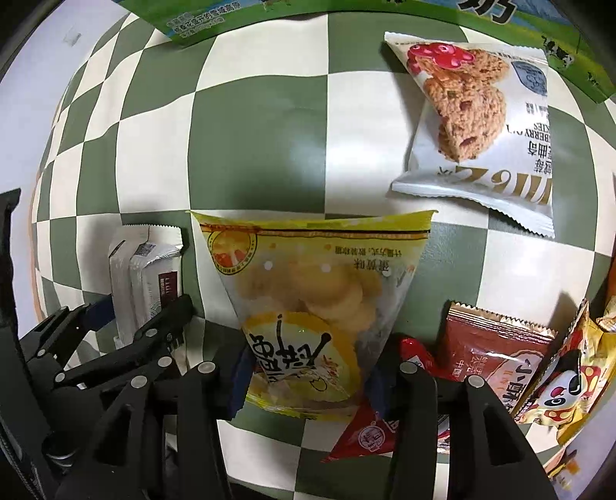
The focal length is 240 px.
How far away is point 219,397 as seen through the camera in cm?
6.2

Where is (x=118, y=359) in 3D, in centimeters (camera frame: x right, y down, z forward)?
(-8.0, 4.2, 7.1)

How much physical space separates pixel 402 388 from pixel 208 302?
10.5 cm

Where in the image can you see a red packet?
(369,430)

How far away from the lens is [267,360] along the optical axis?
82 millimetres

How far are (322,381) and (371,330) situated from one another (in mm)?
30

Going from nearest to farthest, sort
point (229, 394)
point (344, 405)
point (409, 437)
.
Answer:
1. point (409, 437)
2. point (229, 394)
3. point (344, 405)

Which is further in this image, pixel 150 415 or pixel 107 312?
pixel 107 312

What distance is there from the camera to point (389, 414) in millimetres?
61

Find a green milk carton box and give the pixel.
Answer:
[269,15]

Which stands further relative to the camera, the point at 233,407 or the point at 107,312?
the point at 107,312

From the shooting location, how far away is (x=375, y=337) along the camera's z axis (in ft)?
0.239

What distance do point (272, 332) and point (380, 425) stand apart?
0.200 feet

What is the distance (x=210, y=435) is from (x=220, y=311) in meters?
0.085

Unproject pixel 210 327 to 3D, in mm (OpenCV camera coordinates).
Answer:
(-56, 39, 129)

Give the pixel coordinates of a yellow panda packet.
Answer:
(569, 384)

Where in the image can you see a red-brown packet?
(496,353)

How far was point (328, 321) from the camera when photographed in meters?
0.076

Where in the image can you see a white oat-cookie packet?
(481,127)

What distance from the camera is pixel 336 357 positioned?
77 mm

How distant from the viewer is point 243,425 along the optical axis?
0.139 m

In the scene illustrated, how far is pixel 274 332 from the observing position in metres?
0.079
